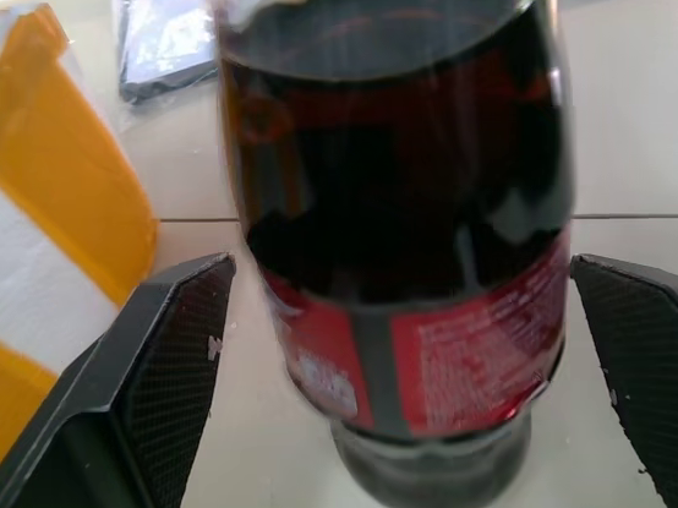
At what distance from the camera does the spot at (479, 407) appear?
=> 7.8 cm
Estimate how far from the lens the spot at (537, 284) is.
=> 7.6 cm
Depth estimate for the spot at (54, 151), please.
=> 15.2 cm
